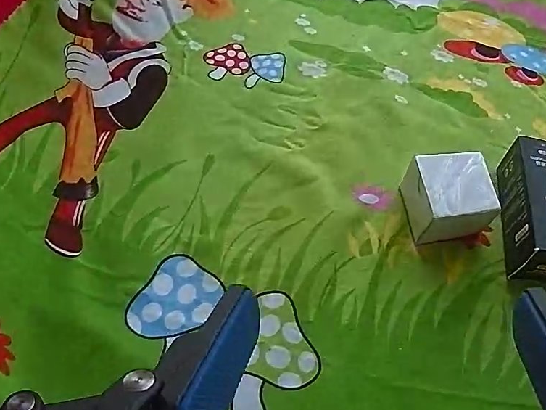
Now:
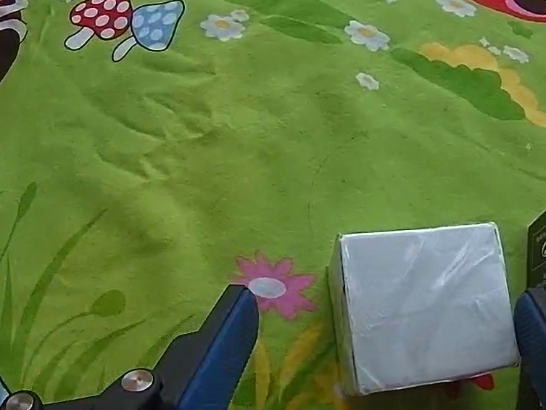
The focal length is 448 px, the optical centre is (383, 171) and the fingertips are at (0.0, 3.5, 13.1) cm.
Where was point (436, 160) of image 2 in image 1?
[444, 136]
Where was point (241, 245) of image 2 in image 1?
[352, 179]
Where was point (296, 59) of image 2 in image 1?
[360, 88]
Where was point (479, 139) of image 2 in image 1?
[465, 127]
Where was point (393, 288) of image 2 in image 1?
[441, 178]
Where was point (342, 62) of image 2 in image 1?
[386, 89]
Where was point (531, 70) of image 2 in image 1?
[489, 90]
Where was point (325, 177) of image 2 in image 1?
[389, 146]
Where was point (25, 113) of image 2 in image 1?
[191, 115]
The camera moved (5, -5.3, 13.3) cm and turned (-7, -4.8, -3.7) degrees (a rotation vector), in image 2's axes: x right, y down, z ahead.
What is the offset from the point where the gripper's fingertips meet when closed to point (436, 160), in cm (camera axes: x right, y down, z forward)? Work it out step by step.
Same point in image 1: (444, 136)
Lens distortion: small
With the camera's turn undone = (444, 136) rotated by (7, 4.8, 3.7) degrees = (488, 85)
Disparity in y = 85 - 160 = -75 px
Pixels from centre = 85 - 171 = -86 px
Depth = (focal length · move down - pixels from centre · move ahead) / disparity = (448 · (-5.3) - (-86) · 13.3) / (-75) = (-2374.4 - (-1143.8)) / (-75) = -1230.6 / (-75) = 16.4 cm
Right of the camera = (x - centre x) · depth / focal length = (436 - 383) · 16.4 / 448 = 1.9 cm
Down from the camera = (y - centre y) · depth / focal length = (160 - 171) · 16.4 / 448 = -0.4 cm
From the fingertips = (right, down, depth) - fingertips = (1.9, -0.4, 16.4) - (0.0, 3.5, 13.1) = (1.9, -3.9, 3.3) cm
Between the fingers? no
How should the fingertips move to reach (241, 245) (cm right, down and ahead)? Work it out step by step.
Same point in image 1: (352, 179)
Lens distortion: small
With the camera's turn undone = (352, 179) rotated by (7, 4.8, 3.7) degrees = (391, 123)
Disparity in x = 391 - 241 = 150 px
Pixels from centre = 391 - 383 = 8 px
Depth = (focal length · move right - pixels from centre · move ahead) / disparity = (448 · 5 - 8 · 13.3) / 150 = (2240 - 106.4) / 150 = 2133.6 / 150 = 14.2 cm
Right of the camera ≈ -4.7 cm
Down from the camera ≈ 2.4 cm
From the fingertips = (right, down, depth) - fingertips = (-4.7, 2.4, 14.2) - (0.0, 3.5, 13.1) = (-4.7, -1.1, 1.1) cm
Between the fingers? maybe
